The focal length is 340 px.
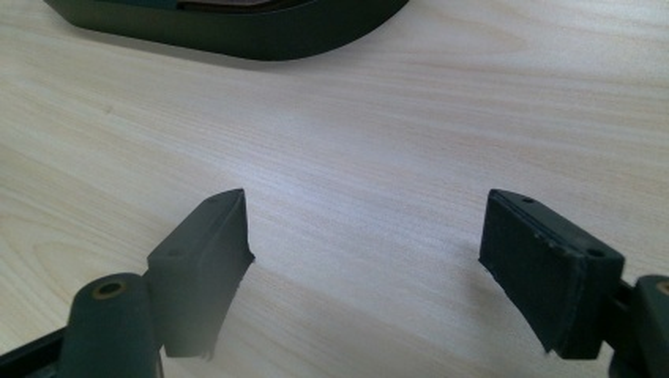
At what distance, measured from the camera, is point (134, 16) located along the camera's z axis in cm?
19.4

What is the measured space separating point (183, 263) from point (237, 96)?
13.1 centimetres

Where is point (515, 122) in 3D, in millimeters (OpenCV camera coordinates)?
(73, -27, 138)

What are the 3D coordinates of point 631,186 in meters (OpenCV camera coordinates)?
(0.104, -0.001, 0.118)

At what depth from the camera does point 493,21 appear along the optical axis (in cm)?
15.9

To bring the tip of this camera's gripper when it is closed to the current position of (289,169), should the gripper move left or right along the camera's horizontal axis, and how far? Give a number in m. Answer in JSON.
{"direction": "left", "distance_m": 0.029}

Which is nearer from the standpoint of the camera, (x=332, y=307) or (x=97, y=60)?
(x=332, y=307)

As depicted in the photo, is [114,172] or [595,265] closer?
[595,265]

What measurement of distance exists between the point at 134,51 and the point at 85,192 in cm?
9.7

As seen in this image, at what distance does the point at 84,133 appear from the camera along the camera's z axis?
0.196 m

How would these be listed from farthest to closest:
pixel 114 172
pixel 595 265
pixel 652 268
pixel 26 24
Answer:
pixel 26 24 → pixel 114 172 → pixel 652 268 → pixel 595 265

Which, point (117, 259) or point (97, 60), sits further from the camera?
point (97, 60)

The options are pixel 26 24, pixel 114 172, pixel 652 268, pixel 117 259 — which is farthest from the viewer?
pixel 26 24

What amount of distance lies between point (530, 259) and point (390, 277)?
58 mm

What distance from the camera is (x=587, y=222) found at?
11.7 centimetres

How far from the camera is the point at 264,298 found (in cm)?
13.3

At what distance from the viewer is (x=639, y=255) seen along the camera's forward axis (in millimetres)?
110

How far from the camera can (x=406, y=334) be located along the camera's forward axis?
11.7cm

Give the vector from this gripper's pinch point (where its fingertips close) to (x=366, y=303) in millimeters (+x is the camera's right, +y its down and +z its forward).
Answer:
(3, 35, 12)

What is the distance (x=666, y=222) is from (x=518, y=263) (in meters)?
0.074

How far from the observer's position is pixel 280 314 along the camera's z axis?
0.425ft

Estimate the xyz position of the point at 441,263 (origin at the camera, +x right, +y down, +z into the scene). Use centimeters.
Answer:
(3.9, 2.7, 12.3)

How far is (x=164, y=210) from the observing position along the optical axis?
16.1 centimetres

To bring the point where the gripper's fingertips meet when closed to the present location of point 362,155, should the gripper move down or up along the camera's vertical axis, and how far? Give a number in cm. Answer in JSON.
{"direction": "up", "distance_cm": 2.1}

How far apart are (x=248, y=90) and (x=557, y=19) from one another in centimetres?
14.9

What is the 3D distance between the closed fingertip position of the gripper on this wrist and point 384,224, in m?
0.025

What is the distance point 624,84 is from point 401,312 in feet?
0.406
